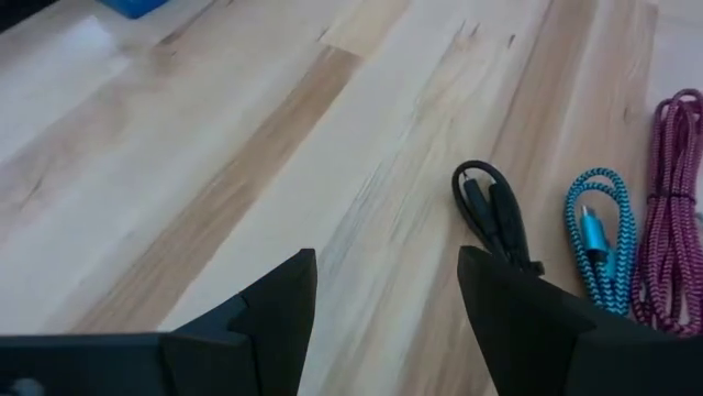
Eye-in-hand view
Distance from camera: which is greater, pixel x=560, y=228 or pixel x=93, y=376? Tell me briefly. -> Pixel x=560, y=228, I'd say.
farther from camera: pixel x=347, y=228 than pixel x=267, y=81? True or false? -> false
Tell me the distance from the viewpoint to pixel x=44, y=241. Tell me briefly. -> The depth is 16.1 centimetres.
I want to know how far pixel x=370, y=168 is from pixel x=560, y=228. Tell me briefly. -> I'd say 10.0 centimetres.
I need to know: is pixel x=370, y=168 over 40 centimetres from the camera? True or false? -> false
